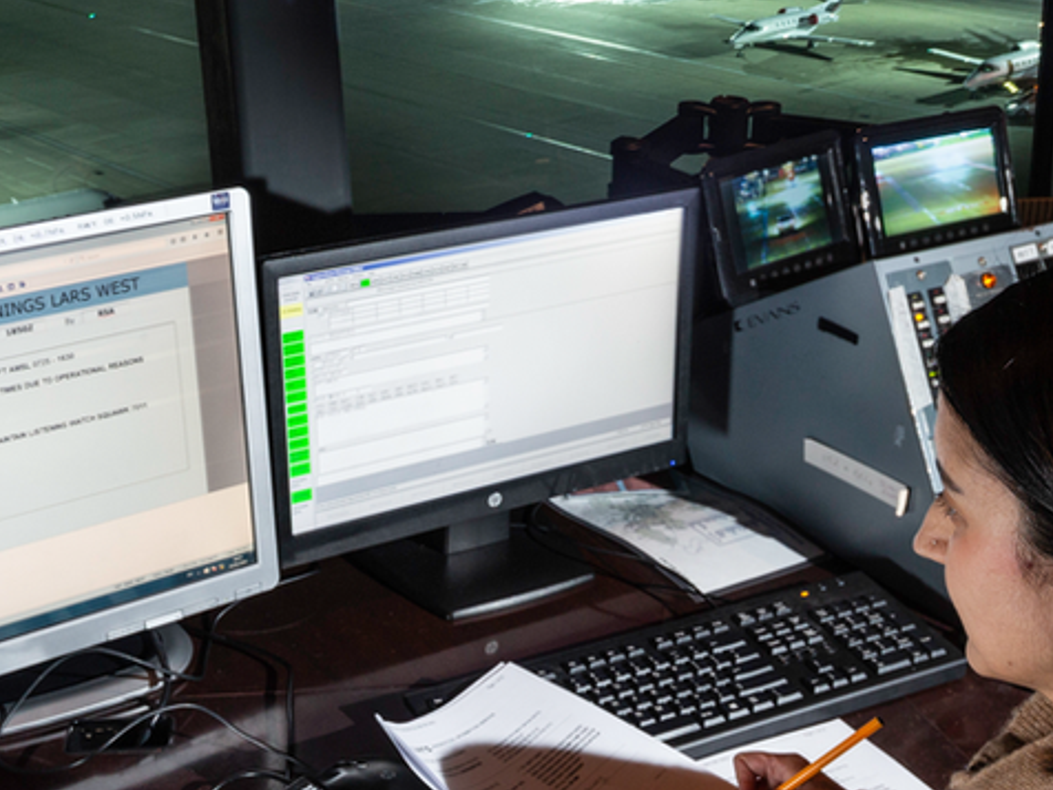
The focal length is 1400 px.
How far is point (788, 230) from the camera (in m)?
1.658
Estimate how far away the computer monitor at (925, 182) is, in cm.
178.8
